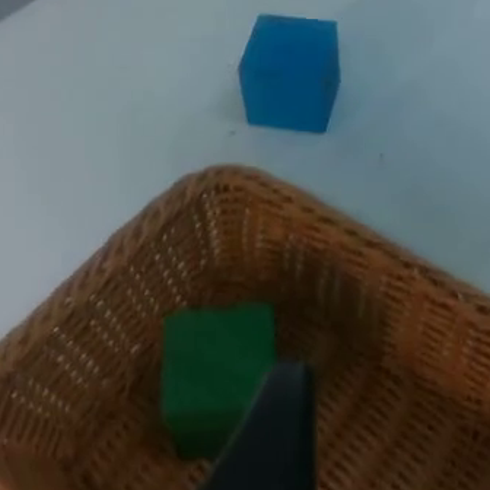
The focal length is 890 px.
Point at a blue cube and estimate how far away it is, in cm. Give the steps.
Pixel: (289, 70)
Edges: (283, 128), (294, 18)
Size in pixels = √((294 − 283)² + (128 − 18)²) = 111 px
Real size ≈ 6.7 cm
Distance = focal length × real size / size in pixels = 890 × 6.7 / 111 = 53.7 cm
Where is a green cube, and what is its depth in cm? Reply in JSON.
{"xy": [210, 374], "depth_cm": 38.0}
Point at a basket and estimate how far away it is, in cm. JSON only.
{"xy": [441, 277], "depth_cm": 40.0}
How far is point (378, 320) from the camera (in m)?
0.426
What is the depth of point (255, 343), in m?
0.387
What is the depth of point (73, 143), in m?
0.563
